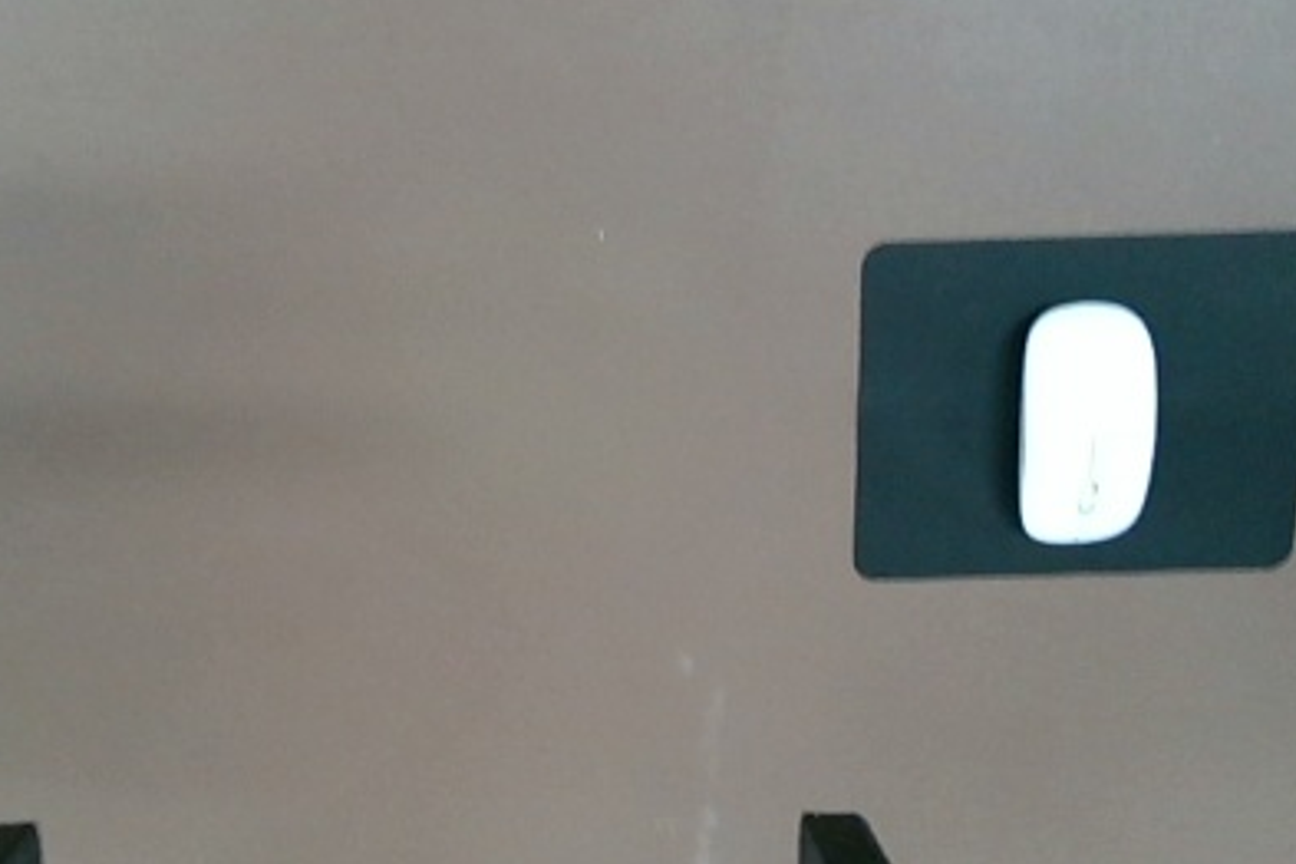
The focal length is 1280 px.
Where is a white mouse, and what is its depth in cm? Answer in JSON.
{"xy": [1089, 423], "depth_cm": 56.6}
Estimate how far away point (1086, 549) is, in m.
0.599
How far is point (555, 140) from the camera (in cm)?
55.7
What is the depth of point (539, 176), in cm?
56.1
